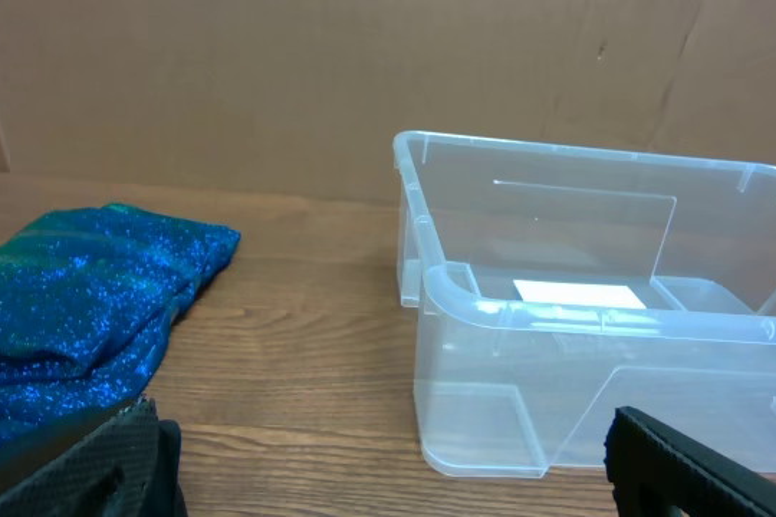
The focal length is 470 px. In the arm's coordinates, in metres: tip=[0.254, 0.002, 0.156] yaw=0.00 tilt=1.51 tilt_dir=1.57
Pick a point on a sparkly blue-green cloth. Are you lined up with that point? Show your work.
Sparkly blue-green cloth: at (43, 322)
Where the gripper would land if lowered straight down: below the image
Offset right in the image ~ -0.196 m
Offset up in the image ~ 0.162 m
Image right, in the arm's axes = (cos(yaw), sin(yaw)) = (cos(0.00), sin(0.00)) = (1.000, 0.000)
Image up, in the arm's axes = (-sin(yaw), cos(yaw)) = (0.000, 1.000)
Move = offset right * image right + offset up * image up = -0.196 * (1.000, 0.000) + 0.162 * (0.000, 1.000) = (-0.196, 0.162) m
New position = tip + move = (0.254, 0.002) + (-0.196, 0.162) = (0.058, 0.164) m
Distance to move = sqrt((-0.196)**2 + 0.162**2) = 0.254 m
Lined up (within 0.02 m)? 0.254 >= 0.02, so no
